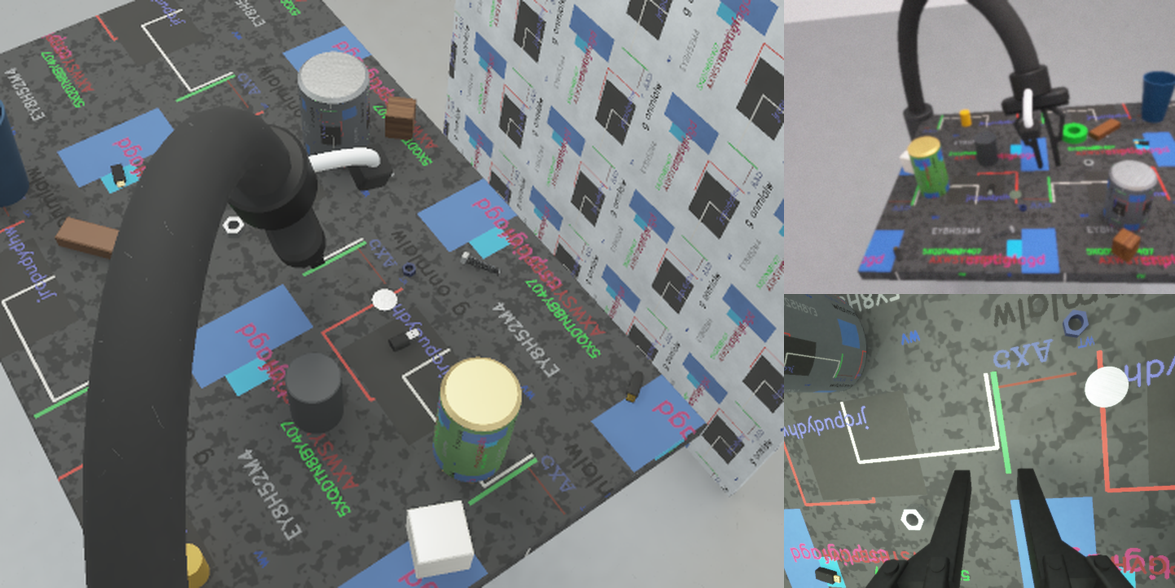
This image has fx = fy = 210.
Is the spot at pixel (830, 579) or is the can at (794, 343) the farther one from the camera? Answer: spot at pixel (830, 579)
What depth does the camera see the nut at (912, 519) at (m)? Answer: 0.193
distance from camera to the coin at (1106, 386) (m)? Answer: 0.128
